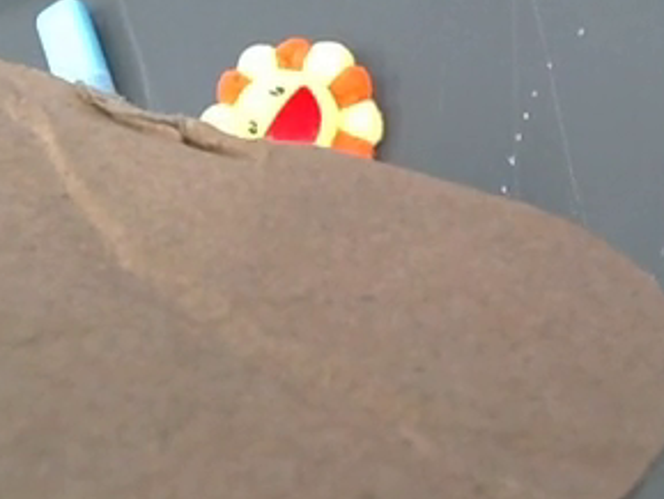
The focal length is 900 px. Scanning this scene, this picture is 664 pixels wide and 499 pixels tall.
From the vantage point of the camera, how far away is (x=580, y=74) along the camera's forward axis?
0.309 metres

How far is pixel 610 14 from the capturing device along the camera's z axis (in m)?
0.311

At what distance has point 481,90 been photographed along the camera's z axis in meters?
0.323

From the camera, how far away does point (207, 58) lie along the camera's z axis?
0.382m

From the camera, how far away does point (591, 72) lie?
307mm

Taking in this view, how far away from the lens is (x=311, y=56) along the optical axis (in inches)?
13.17

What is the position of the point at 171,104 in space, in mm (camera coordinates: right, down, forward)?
(-66, -60, 382)

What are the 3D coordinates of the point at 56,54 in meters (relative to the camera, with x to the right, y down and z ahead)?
(-0.117, -0.083, 0.397)

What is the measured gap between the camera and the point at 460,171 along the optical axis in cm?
31.7

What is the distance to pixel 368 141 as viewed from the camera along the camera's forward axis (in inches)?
12.89

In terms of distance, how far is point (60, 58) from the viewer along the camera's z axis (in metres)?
0.394

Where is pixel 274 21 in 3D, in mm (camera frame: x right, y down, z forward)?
(-23, -93, 373)
